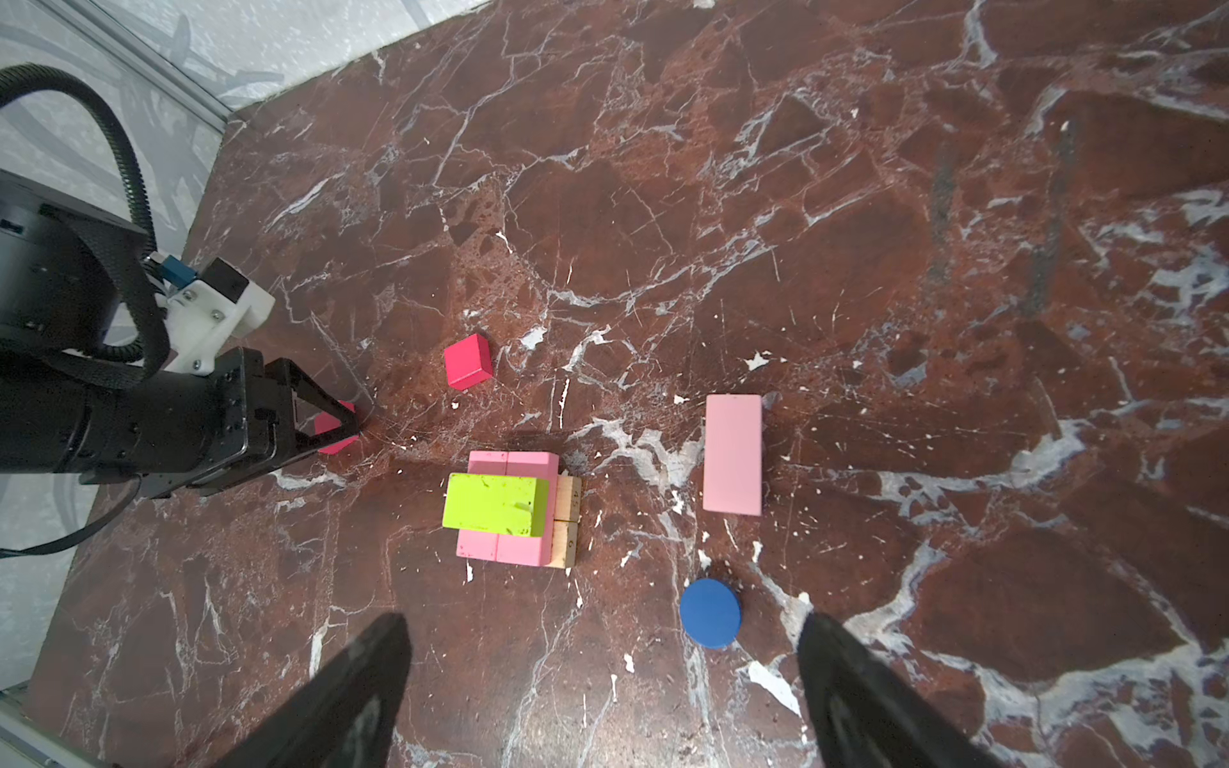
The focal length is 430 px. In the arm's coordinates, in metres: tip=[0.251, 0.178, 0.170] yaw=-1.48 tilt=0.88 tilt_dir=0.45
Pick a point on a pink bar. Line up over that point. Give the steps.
Pink bar: pixel (731, 411)
Where the gripper would land: (706, 583)
Gap right in the image ~ 0.022 m
Gap up in the image ~ 0.082 m
Image right, in the arm's axes = (cos(yaw), sin(yaw)) = (cos(-1.48), sin(-1.48)) = (0.091, -0.996)
Image up, in the arm's axes = (-sin(yaw), cos(yaw)) = (0.996, 0.091)
Move = gap right * image right + gap up * image up = 0.022 * (0.091, -0.996) + 0.082 * (0.996, 0.091) = (0.084, -0.014) m
Target = tip + move = (0.251, 0.178) + (0.084, -0.014) = (0.335, 0.164) m
Distance to move = sqrt(0.084**2 + (-0.014)**2) = 0.085 m
Lined up to begin with (within 0.02 m)? 0.085 >= 0.02, so no
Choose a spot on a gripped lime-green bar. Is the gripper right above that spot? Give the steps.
Gripped lime-green bar: pixel (493, 502)
Where the gripper would land: (706, 583)
Gap right in the image ~ -0.111 m
Gap up in the image ~ 0.039 m
Image right, in the arm's axes = (cos(yaw), sin(yaw)) = (cos(-1.48), sin(-1.48)) = (0.091, -0.996)
Image up, in the arm's axes = (-sin(yaw), cos(yaw)) = (0.996, 0.091)
Move = gap right * image right + gap up * image up = -0.111 * (0.091, -0.996) + 0.039 * (0.996, 0.091) = (0.029, 0.114) m
Target = tip + move = (0.251, 0.178) + (0.029, 0.114) = (0.280, 0.292) m
Distance to move = sqrt(0.029**2 + 0.114**2) = 0.118 m
Lined up (within 0.02 m)? 0.118 >= 0.02, so no
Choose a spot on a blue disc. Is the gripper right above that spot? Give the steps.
Blue disc: pixel (710, 612)
Where the gripper would land: (706, 583)
Gap right in the image ~ 0.002 m
Gap up in the image ~ -0.012 m
Image right, in the arm's axes = (cos(yaw), sin(yaw)) = (cos(-1.48), sin(-1.48)) = (0.091, -0.996)
Image up, in the arm's axes = (-sin(yaw), cos(yaw)) = (0.996, 0.091)
Move = gap right * image right + gap up * image up = 0.002 * (0.091, -0.996) + (-0.012) * (0.996, 0.091) = (-0.012, -0.003) m
Target = tip + move = (0.251, 0.178) + (-0.012, -0.003) = (0.239, 0.175) m
Distance to move = sqrt((-0.012)**2 + (-0.003)**2) = 0.012 m
Lined up (within 0.02 m)? 0.012 < 0.02, so yes
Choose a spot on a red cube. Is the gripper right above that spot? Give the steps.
Red cube: pixel (467, 358)
Where the gripper would land: (706, 583)
Gap right in the image ~ -0.161 m
Gap up in the image ~ 0.140 m
Image right, in the arm's axes = (cos(yaw), sin(yaw)) = (cos(-1.48), sin(-1.48)) = (0.091, -0.996)
Image up, in the arm's axes = (-sin(yaw), cos(yaw)) = (0.996, 0.091)
Move = gap right * image right + gap up * image up = -0.161 * (0.091, -0.996) + 0.140 * (0.996, 0.091) = (0.125, 0.173) m
Target = tip + move = (0.251, 0.178) + (0.125, 0.173) = (0.376, 0.351) m
Distance to move = sqrt(0.125**2 + 0.173**2) = 0.213 m
Lined up (within 0.02 m)? 0.213 >= 0.02, so no
